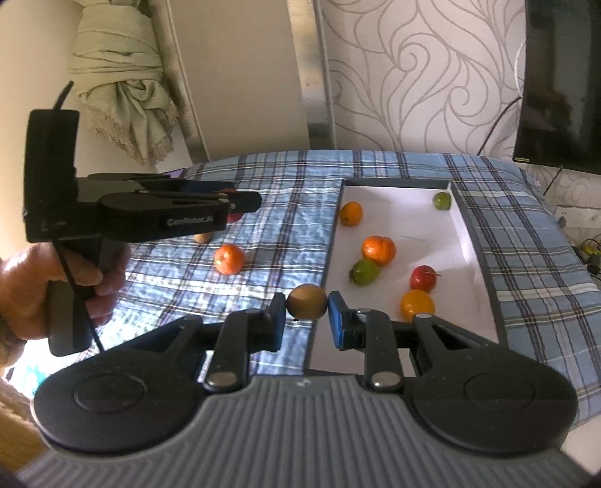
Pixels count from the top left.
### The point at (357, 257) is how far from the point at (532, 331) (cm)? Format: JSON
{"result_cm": 23.1}

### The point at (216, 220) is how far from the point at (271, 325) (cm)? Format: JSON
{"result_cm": 9.5}

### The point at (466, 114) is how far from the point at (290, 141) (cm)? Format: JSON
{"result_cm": 43.9}

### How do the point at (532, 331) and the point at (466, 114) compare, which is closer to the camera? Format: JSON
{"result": "point at (532, 331)"}

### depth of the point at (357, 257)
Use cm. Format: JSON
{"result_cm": 33.6}

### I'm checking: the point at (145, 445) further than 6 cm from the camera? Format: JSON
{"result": false}

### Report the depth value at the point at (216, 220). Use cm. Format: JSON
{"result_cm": 16.7}

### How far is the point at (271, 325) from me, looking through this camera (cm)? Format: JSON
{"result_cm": 9.2}

